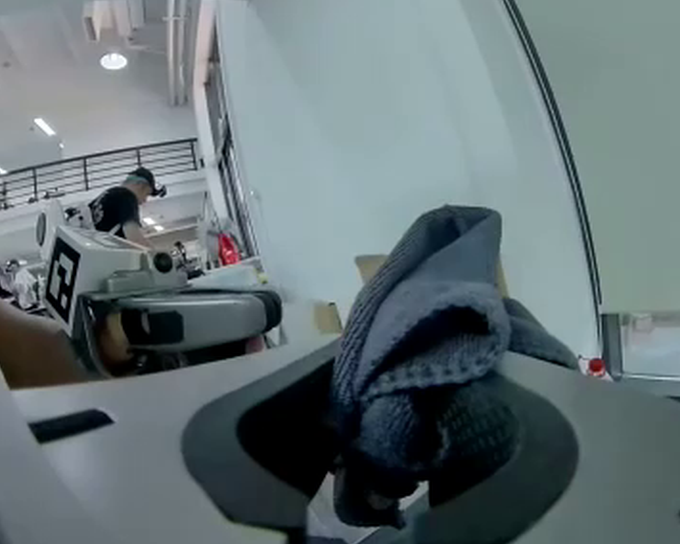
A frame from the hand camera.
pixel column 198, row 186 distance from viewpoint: 6.240 meters.
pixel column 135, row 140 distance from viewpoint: 5.409 meters.
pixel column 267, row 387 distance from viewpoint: 0.078 meters.
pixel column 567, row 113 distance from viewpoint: 0.456 meters.
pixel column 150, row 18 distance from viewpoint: 3.354 meters.
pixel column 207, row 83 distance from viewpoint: 4.870 meters.
